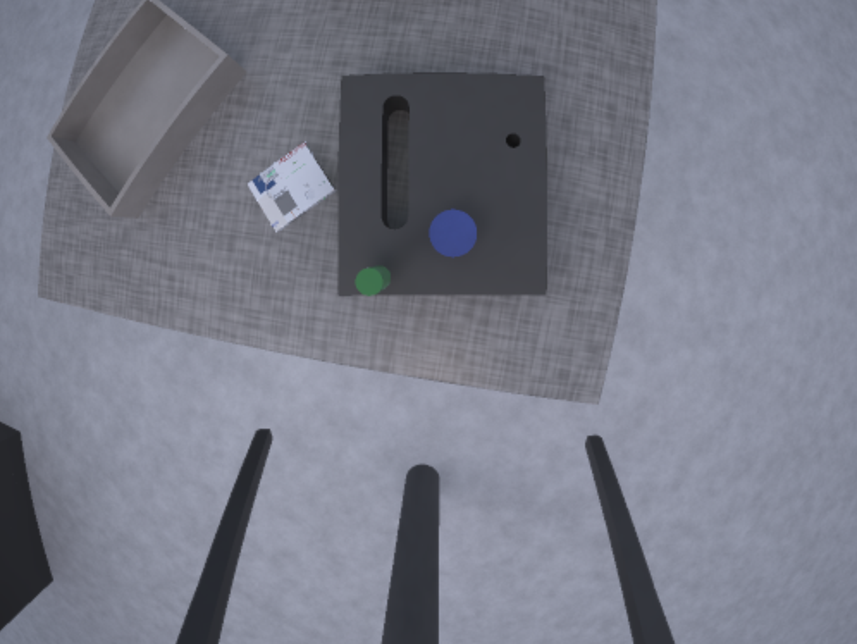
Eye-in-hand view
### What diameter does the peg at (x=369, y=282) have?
~2.1 cm

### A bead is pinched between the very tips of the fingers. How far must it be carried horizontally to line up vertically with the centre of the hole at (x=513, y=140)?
~16.9 cm

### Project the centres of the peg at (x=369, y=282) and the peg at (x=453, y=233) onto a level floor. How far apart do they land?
~7.4 cm

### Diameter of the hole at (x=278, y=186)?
~2.8 cm

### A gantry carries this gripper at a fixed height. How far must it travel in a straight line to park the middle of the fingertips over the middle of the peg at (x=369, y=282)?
~6.1 cm

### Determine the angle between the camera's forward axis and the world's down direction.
~9°

